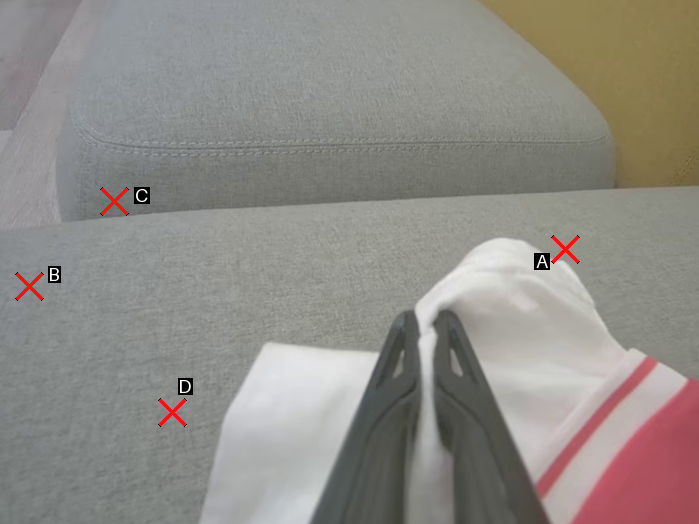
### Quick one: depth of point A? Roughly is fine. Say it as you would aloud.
twenty-two centimetres

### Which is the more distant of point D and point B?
point B

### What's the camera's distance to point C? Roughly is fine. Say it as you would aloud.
thirty-four centimetres

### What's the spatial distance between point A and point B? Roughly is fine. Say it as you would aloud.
twenty-five centimetres

